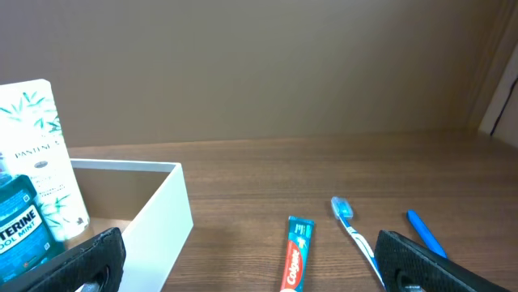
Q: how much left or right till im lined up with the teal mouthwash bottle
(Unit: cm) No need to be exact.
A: From here, 23 cm to the left.
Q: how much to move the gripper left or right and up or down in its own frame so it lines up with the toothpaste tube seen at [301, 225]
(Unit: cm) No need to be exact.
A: It's 6 cm to the right and 17 cm down.
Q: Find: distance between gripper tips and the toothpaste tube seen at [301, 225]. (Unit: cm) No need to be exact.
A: About 27 cm straight-line.
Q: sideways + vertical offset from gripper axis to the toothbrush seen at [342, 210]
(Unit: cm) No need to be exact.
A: Aligning the claw with the toothbrush seen at [342, 210] in the gripper's frame takes 12 cm to the right and 17 cm down.
